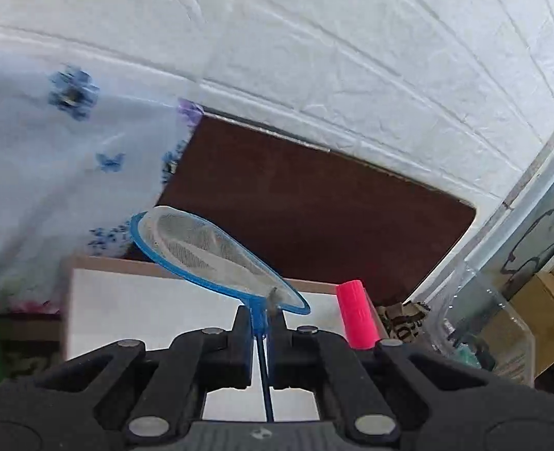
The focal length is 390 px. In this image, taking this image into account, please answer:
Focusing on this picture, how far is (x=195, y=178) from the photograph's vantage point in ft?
0.964

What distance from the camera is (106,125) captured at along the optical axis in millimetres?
230

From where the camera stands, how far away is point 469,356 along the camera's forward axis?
0.524 m

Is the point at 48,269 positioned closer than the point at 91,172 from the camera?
No

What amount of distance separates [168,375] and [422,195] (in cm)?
42.8

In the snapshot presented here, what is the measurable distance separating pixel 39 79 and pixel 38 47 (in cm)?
2.9

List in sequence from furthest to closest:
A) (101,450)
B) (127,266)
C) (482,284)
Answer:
1. (482,284)
2. (127,266)
3. (101,450)

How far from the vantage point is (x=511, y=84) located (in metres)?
0.443

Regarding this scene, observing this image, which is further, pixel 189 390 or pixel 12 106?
pixel 12 106

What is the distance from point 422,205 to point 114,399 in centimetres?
45.5

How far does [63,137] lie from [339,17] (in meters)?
0.233

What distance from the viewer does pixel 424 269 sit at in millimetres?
601

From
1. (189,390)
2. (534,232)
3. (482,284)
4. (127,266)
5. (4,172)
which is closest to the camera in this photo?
(189,390)

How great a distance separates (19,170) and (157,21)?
0.140 m

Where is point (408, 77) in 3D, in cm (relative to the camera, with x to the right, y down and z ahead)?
(13.8, -15.2, 36.0)

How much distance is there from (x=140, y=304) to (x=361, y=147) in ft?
0.907

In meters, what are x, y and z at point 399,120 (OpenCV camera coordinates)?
(0.137, -0.116, 0.401)

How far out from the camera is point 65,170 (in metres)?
0.237

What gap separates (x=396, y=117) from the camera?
0.394 m

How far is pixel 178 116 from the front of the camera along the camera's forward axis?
251 millimetres

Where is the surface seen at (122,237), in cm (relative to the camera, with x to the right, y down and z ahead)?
(-12.4, 1.0, 29.1)

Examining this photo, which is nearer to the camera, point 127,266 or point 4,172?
point 4,172

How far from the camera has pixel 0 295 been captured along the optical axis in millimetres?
287
